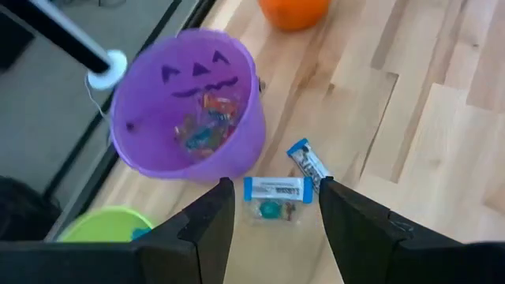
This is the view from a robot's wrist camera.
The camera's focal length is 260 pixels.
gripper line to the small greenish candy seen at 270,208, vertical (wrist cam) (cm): 14.1 down
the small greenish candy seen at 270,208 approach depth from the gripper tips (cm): 19.5
